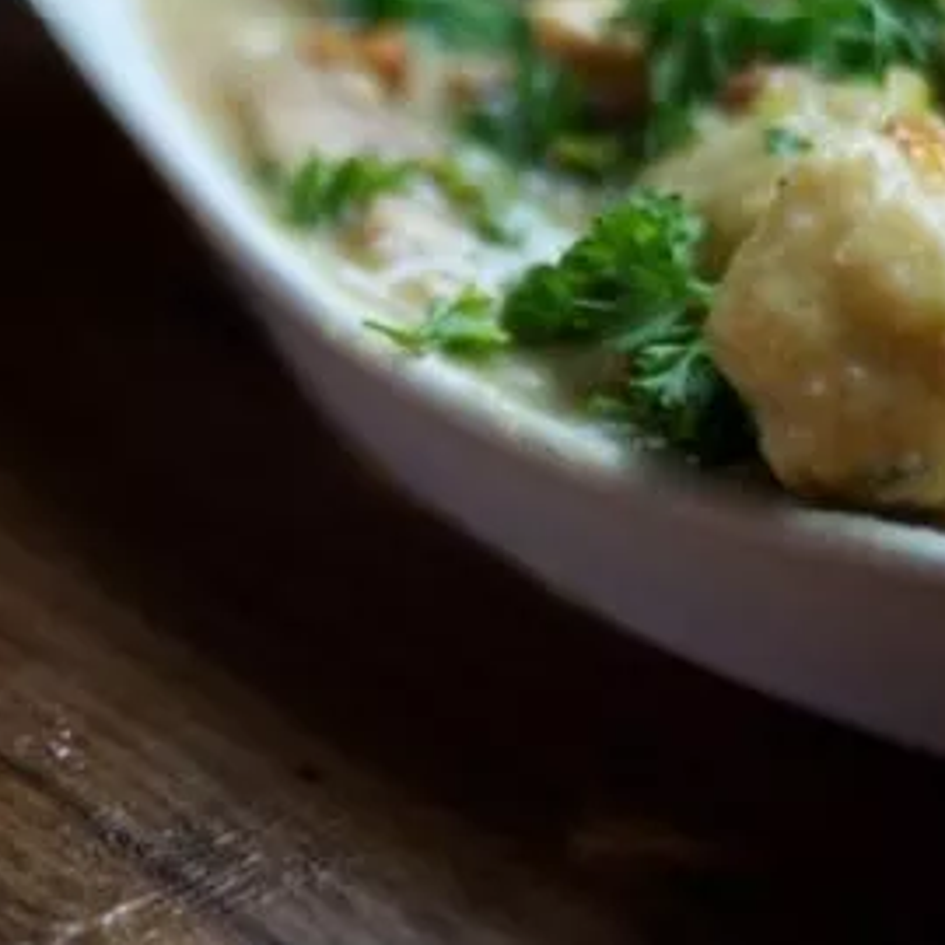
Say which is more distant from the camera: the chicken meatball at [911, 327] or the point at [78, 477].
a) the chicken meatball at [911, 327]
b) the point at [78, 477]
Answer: b
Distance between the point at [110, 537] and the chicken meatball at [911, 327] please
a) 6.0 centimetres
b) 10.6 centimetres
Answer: b
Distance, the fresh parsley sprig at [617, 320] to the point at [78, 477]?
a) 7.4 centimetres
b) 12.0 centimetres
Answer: a
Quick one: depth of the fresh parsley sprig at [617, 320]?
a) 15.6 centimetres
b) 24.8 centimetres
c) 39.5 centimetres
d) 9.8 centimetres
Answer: c
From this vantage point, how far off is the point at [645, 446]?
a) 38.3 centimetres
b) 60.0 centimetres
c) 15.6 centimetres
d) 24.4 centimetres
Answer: a
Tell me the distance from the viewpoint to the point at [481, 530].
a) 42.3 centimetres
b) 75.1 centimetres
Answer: a
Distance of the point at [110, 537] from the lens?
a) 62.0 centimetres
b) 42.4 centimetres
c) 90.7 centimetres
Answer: b
